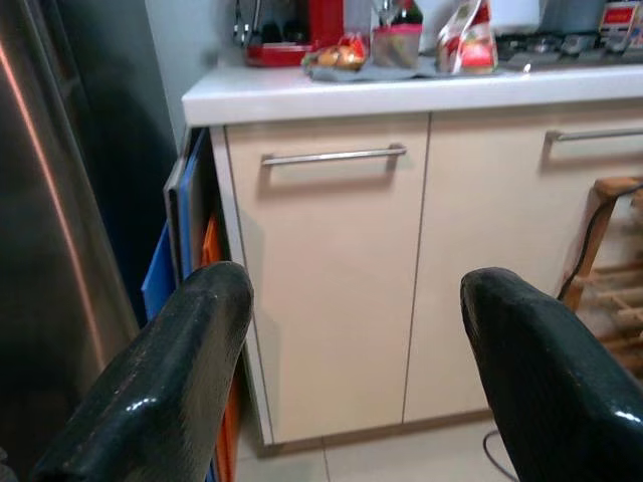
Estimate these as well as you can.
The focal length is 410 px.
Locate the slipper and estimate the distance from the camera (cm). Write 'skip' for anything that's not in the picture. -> skip
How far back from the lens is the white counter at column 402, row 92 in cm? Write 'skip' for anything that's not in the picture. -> about 55.2 cm
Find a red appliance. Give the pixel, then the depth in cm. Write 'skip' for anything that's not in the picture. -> column 328, row 26, 82.6 cm
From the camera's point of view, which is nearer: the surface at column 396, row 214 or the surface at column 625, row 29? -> the surface at column 396, row 214
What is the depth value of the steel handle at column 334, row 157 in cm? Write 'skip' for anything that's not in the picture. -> about 58.0 cm
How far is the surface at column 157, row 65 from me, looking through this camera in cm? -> about 94.2 cm
